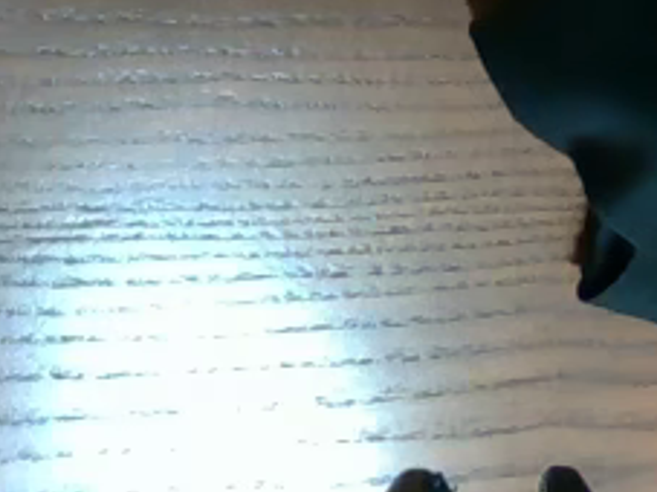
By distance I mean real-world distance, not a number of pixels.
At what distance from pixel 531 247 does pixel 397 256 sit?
0.027 m

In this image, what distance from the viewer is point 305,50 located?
0.518 feet

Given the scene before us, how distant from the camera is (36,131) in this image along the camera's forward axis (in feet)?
0.513

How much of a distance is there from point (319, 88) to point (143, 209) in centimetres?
3.6

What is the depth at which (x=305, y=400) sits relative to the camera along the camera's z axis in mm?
184

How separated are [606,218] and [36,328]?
103 millimetres

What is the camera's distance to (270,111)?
161 mm

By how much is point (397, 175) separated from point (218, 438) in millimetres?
60

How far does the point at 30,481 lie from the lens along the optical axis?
18.1 cm

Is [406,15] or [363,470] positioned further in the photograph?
[363,470]

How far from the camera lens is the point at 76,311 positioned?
0.170m

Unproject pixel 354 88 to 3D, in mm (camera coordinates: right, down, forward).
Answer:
(5, -27, 162)

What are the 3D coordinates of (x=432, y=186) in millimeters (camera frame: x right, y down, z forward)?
(20, -11, 171)

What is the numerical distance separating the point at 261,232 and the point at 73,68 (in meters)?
0.041

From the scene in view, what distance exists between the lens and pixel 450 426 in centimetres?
19.2

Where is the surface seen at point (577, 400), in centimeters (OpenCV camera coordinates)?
(5.3, 3.3, 19.6)

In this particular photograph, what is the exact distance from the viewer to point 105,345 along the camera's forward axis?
17.3 cm

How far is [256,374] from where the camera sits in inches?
7.10

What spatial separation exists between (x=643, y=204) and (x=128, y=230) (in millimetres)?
93
